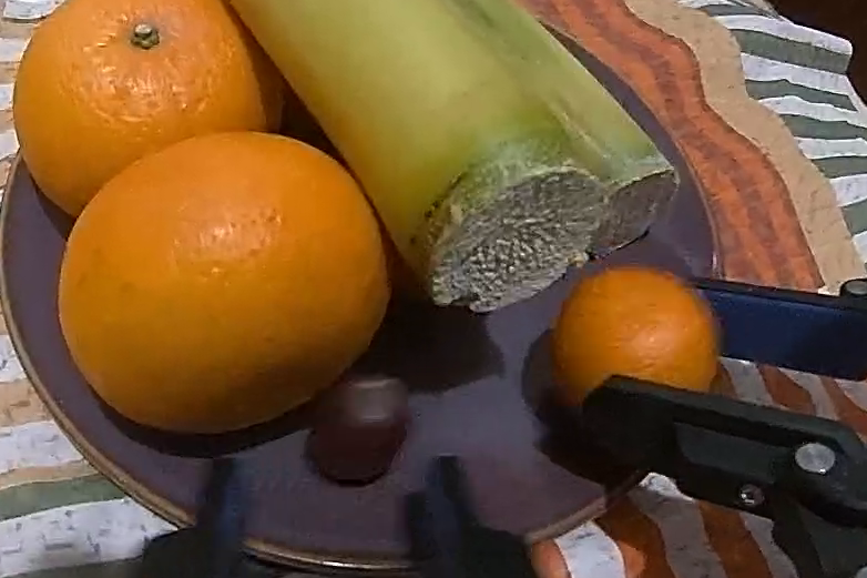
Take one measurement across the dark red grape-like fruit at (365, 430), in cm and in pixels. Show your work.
Actual size ~ 1.8 cm
Edges: (314, 414), (403, 442)
Size in pixels = sqrt((403 - 314)**2 + (442 - 414)**2) = 93 px
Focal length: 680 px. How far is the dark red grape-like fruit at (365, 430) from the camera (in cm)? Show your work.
Depth = focal length * actual size / size in pixels = 680 * 1.8 / 93 = 13.2 cm
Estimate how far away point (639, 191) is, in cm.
15.6
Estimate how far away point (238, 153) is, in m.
0.112
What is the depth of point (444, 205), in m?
0.102
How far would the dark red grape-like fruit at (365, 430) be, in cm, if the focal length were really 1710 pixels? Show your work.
Depth = focal length * actual size / size in pixels = 1710 * 1.8 / 93 = 33.1 cm
